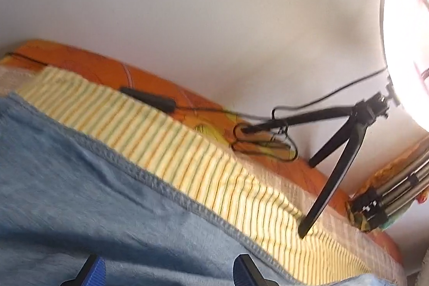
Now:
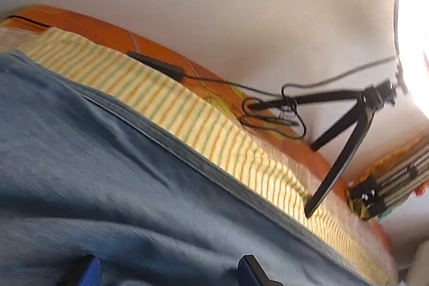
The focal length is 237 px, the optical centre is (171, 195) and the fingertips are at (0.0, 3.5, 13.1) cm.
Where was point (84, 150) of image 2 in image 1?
[78, 188]
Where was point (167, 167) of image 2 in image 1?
[153, 201]
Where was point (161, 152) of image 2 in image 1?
[146, 188]
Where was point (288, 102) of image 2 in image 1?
[279, 124]
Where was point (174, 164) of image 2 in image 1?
[159, 198]
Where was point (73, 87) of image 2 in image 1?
[65, 132]
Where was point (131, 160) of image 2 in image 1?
[120, 196]
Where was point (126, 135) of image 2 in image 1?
[114, 175]
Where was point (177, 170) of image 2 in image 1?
[162, 204]
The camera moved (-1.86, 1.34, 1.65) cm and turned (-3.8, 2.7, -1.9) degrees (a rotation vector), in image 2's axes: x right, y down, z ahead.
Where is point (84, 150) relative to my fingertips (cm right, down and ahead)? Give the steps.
In image 1: (78, 188)
Lens distortion: too large to triangulate
Estimated depth ≈ 14.0 cm
Right of the camera ≈ -5.4 cm
Down from the camera ≈ -2.8 cm
From the fingertips = (right, down, depth) − fingertips = (-5.4, -2.8, 14.0) − (0.0, 3.5, 13.1) = (-5.4, -6.3, 0.9) cm
Between the fingers? no
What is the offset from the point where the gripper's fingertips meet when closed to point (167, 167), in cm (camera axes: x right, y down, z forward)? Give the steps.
In image 1: (153, 201)
Lens distortion: small
Corrected for the turn = (153, 201) rotated by (3.8, -2.7, 1.9) degrees = (142, 184)
Shift in x = 142 − 167 = -25 px
Pixels from centre = 142 − 171 = -29 px
Depth = (focal length × move right − pixels from centre × move ahead) ÷ shift = (237 × (-1.86) − (-29) × 1.65) ÷ (-25) = (-440.82 − (-47.85)) ÷ (-25) = -392.97 ÷ (-25) = 15.7 cm
Right of the camera = (x − centre x) × depth ÷ focal length = (167 − 171) × 15.7 ÷ 237 = -0.3 cm
Down from the camera = (y − centre y) × depth ÷ focal length = (167 − 195) × 15.7 ÷ 237 = -1.9 cm
From the fingertips = (right, down, depth) − fingertips = (-0.3, -1.9, 15.7) − (0.0, 3.5, 13.1) = (-0.3, -5.4, 2.6) cm
Between the fingers? no
